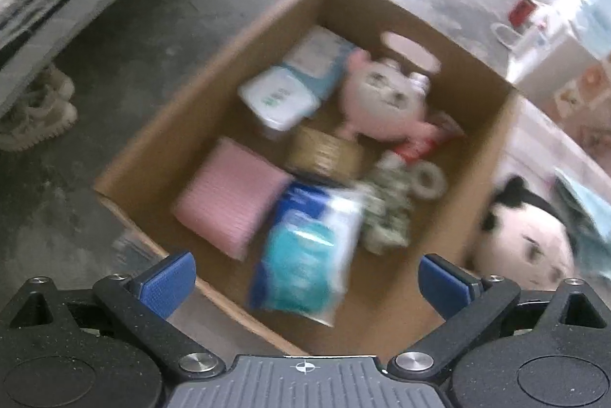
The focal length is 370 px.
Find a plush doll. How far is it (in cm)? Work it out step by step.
Pixel: (382, 103)
Edges: (341, 93), (424, 103)
Span in the image = √((424 - 341)² + (103 - 93)²) = 84 px
True span ≈ 9.5 cm
Depth = focal length · true span / span in the image = 370 · 9.5 / 84 = 41.8 cm
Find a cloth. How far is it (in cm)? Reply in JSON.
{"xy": [593, 222], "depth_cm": 40.5}
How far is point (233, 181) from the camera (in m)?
0.362
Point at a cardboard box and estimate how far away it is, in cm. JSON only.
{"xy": [382, 325], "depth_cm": 32.2}
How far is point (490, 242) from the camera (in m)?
0.321
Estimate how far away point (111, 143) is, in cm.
77.4
